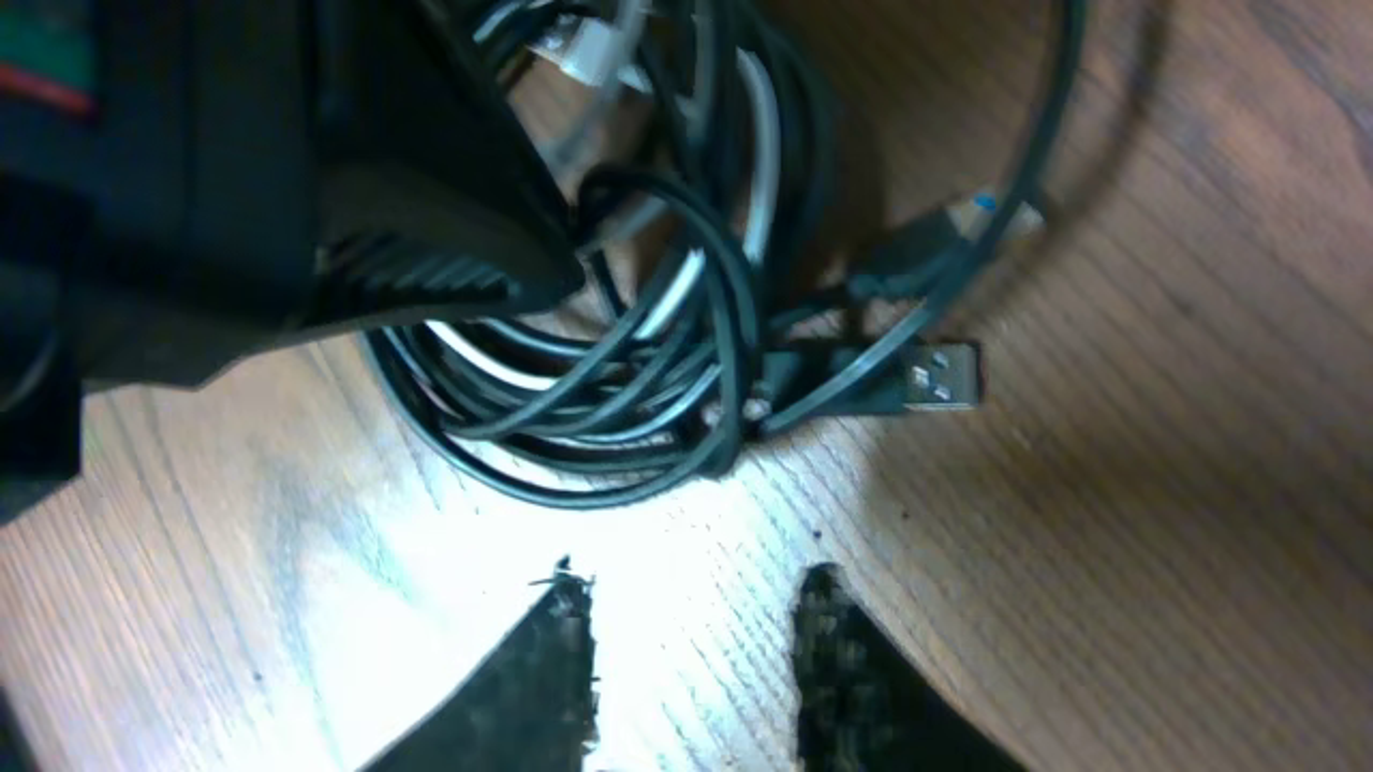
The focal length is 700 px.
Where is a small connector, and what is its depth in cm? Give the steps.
Position in the image: (940, 365)
Edge pixels: (906, 377), (981, 377)
Size in the image = 981 − 906 = 75 px
Physical size ≈ 1.4 cm
Depth = focal length × physical size / size in the image = 700 × 1.4 / 75 = 13.1 cm
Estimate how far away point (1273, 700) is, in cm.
11.9
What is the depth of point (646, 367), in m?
0.141
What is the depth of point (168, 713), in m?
0.222
